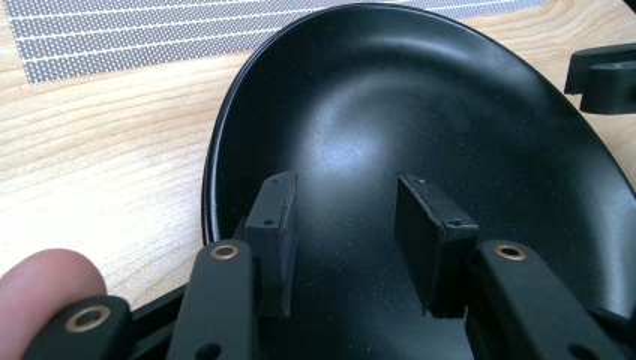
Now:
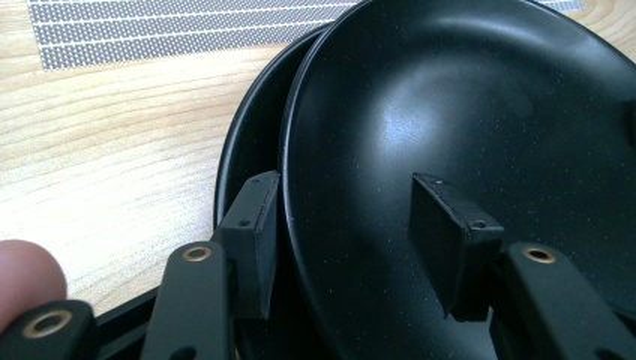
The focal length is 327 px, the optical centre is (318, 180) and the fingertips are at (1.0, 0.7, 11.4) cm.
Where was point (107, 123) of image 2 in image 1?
[94, 133]
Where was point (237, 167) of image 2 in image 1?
[222, 171]
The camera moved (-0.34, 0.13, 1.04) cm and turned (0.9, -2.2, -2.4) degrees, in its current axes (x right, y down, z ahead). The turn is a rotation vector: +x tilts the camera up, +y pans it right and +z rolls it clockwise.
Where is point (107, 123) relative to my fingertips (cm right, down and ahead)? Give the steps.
Match in image 1: (94, 133)
Lens distortion: small
With the camera's turn undone = (94, 133) rotated by (-0.9, 2.2, 2.4) degrees = (114, 131)
Parallax in y = 131 - 123 = 8 px, too small to triangulate
Depth by eye ≈ 13.5 cm
Right of the camera = (x - centre x) × depth / focal length = (107 - 318) × 13.5 / 327 = -8.7 cm
Down from the camera = (y - centre y) × depth / focal length = (123 - 180) × 13.5 / 327 = -2.4 cm
From the fingertips = (right, down, depth) - fingertips = (-8.7, -2.4, 13.5) - (1.0, 0.7, 11.4) = (-9.7, -3.1, 2.1) cm
Would the fingertips close on that exact spot? no
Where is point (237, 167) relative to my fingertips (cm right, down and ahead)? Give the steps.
Match in image 1: (222, 171)
Lens distortion: small
With the camera's turn undone = (222, 171) rotated by (-0.9, 2.2, 2.4) degrees = (236, 172)
Parallax in y = 172 - 167 = 5 px, too small to triangulate
Depth by eye ≈ 9.7 cm
Right of the camera = (x - centre x) × depth / focal length = (237 - 318) × 9.7 / 327 = -2.4 cm
Down from the camera = (y - centre y) × depth / focal length = (167 - 180) × 9.7 / 327 = -0.4 cm
From the fingertips = (right, down, depth) - fingertips = (-2.4, -0.4, 9.7) - (1.0, 0.7, 11.4) = (-3.4, -1.1, -1.7) cm
Would the fingertips close on that exact spot? maybe
